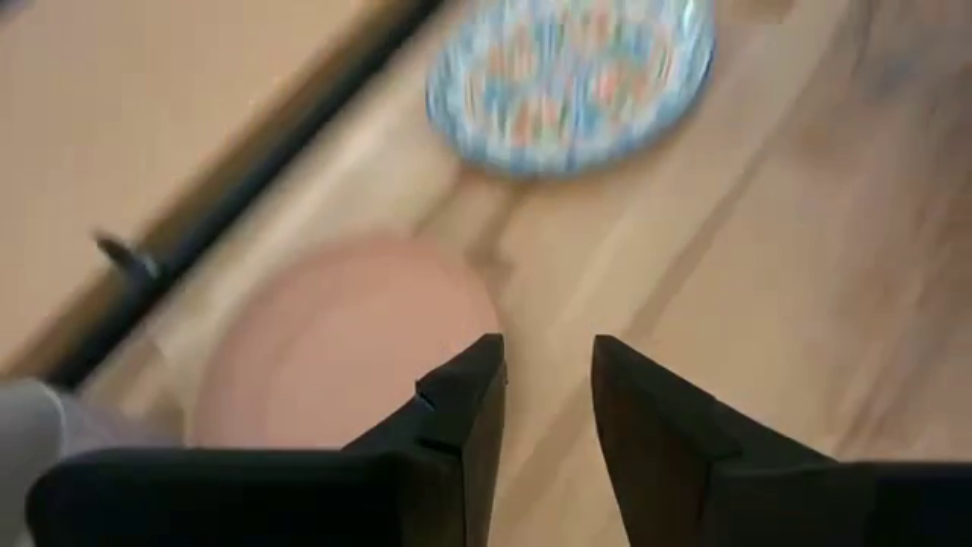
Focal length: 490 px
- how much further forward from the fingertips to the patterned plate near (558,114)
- 0.290 metres
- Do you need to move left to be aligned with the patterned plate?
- no
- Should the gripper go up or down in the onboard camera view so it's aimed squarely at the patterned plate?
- up
